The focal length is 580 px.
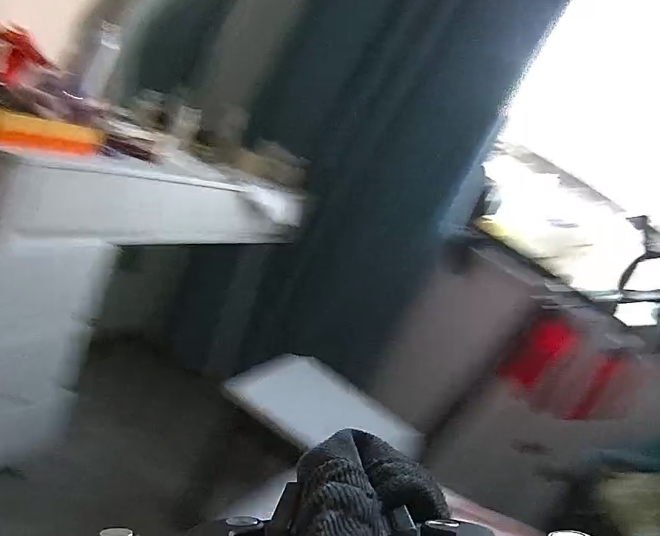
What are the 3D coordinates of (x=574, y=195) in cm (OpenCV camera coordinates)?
(83.1, -27.0, 184.9)

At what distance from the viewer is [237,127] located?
1.692m

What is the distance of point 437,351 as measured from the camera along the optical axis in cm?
188.6

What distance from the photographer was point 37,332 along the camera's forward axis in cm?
102.1

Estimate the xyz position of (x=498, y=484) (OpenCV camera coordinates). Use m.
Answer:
(0.549, 0.687, 1.709)

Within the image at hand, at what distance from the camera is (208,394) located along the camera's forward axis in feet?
6.412

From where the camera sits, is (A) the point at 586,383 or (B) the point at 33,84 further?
(A) the point at 586,383

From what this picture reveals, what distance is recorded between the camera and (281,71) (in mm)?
1972

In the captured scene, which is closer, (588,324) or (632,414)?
(588,324)

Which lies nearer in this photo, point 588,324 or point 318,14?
point 588,324

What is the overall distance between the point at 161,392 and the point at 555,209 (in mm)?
1466

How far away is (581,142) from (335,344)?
110.9cm

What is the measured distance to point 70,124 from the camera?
92.4 cm

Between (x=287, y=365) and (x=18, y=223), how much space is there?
0.785 m

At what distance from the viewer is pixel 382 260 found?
1.845m

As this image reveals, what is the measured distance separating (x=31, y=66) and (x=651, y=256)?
1377mm

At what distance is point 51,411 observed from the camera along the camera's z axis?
45.46 inches

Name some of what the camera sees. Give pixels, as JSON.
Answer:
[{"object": "ribbed waistband", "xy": [361, 493]}]
